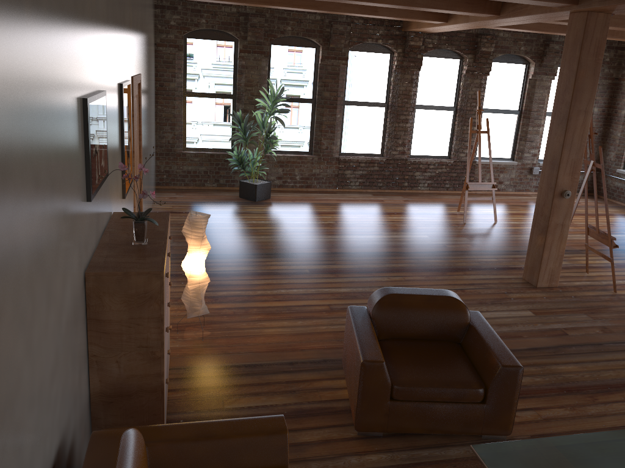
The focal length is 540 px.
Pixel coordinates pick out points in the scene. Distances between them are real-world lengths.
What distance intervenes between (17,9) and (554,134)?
18.7 feet

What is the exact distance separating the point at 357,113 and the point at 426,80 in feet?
5.06

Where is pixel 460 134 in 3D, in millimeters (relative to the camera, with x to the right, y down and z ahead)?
(2991, -1512, 10928)

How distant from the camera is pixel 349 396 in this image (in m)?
3.82

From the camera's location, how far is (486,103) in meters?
11.1

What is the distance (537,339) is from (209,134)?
22.4 feet

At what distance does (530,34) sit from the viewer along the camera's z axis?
1063 cm

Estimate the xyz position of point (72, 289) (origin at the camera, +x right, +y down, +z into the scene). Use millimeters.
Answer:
(-1132, 382, 2555)

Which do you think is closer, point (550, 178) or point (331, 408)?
point (331, 408)

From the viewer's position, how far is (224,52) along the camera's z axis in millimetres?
9667

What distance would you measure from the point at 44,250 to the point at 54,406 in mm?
681

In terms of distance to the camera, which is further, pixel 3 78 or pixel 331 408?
pixel 331 408

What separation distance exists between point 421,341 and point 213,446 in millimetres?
1910

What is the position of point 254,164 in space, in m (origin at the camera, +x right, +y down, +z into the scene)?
(-1.03, -0.78, 9.58)

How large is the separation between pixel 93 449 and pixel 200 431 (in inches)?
21.7

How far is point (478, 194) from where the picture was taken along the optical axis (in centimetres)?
1127

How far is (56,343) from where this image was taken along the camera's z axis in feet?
7.32

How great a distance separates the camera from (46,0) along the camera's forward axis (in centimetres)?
203

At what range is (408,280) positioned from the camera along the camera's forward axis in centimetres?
632

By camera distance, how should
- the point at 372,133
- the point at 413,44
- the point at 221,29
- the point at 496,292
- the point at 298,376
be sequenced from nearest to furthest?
the point at 298,376
the point at 496,292
the point at 221,29
the point at 413,44
the point at 372,133

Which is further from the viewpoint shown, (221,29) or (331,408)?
(221,29)

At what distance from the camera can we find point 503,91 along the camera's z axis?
11065 mm

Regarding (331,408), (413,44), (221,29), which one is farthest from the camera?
(413,44)
